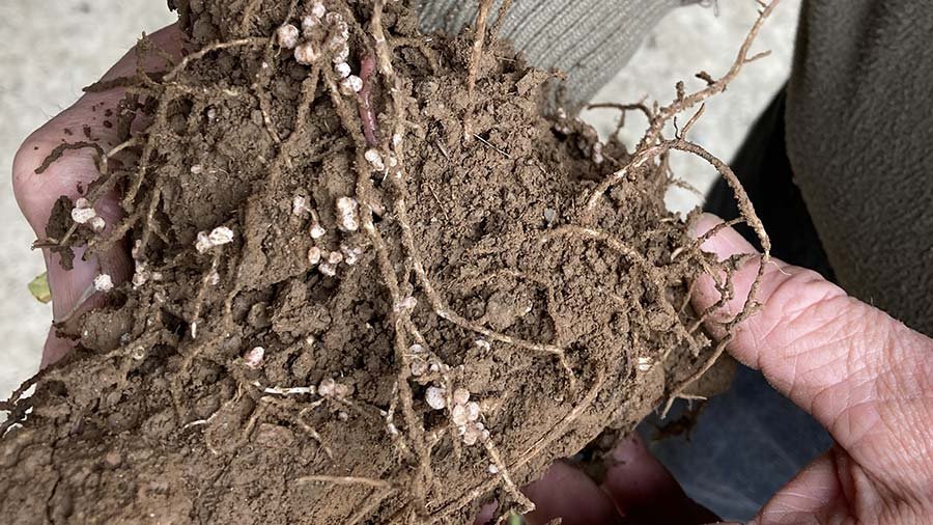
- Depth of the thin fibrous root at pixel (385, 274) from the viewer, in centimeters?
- 19 centimeters
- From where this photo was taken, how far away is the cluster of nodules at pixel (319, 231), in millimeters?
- 194 millimeters
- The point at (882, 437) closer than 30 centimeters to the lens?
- yes
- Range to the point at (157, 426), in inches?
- 8 inches
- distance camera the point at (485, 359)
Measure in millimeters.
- 198 millimeters
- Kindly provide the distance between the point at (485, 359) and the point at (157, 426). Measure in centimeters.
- 6 centimeters
